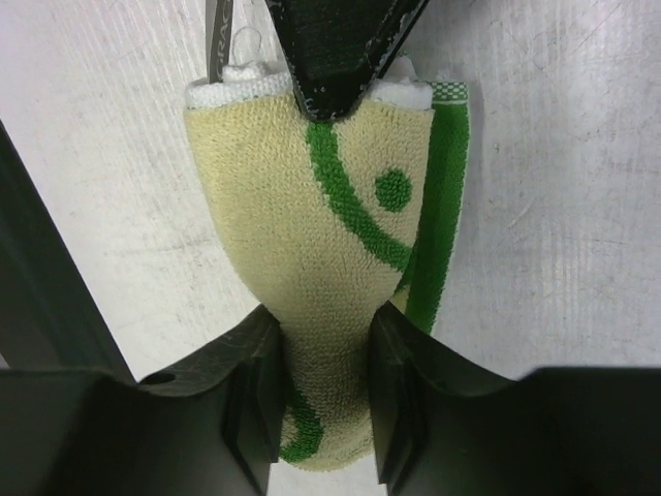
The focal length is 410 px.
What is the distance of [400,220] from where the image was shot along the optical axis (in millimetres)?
108

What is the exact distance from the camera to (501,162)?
125mm

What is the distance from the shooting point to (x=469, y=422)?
47mm

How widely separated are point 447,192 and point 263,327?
0.226 ft

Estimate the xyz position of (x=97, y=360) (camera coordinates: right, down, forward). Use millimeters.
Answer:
(-151, 74, 264)

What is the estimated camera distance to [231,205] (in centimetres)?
10.1

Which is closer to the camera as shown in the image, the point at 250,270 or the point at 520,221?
the point at 250,270

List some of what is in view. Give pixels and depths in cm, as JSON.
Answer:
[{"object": "roll", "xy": [310, 217], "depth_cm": 10.0}]

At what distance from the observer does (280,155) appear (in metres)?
0.10

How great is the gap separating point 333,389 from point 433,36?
106 millimetres

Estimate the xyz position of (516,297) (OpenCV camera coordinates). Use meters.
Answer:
(0.067, 0.018, 0.144)

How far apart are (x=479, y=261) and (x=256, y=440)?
0.311 ft

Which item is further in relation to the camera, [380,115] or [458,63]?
[458,63]

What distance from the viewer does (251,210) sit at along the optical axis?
101mm

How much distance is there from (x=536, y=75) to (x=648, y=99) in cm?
2.8

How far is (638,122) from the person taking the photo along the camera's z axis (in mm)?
109

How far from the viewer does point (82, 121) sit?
0.580 feet
